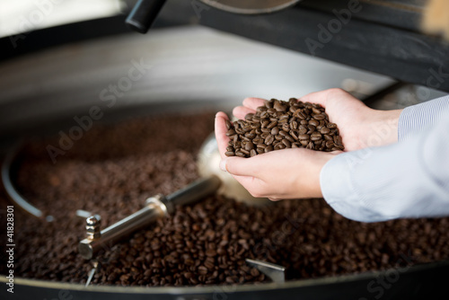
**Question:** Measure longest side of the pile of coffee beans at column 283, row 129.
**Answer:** 120 millimetres

